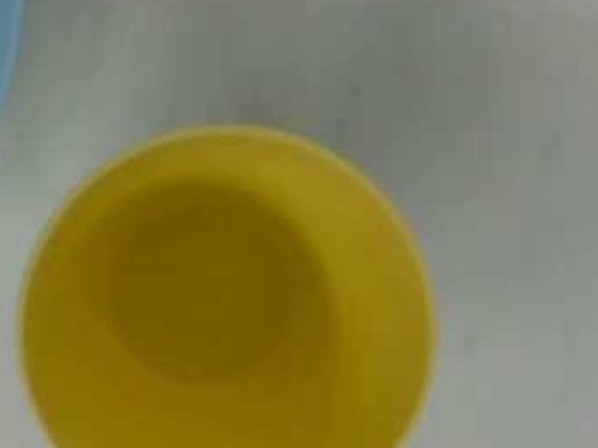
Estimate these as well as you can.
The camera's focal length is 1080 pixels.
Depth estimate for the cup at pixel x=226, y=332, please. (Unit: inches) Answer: Looks like 11.7 in.
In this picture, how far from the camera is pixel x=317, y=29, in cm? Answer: 30.0 cm from the camera.
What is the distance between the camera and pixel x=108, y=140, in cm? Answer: Depth: 29.3 cm.
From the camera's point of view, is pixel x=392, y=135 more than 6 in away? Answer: Yes.
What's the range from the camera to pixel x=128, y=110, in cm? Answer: Roughly 29.3 cm.
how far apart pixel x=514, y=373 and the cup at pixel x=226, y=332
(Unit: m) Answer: Around 0.086 m, point to point.
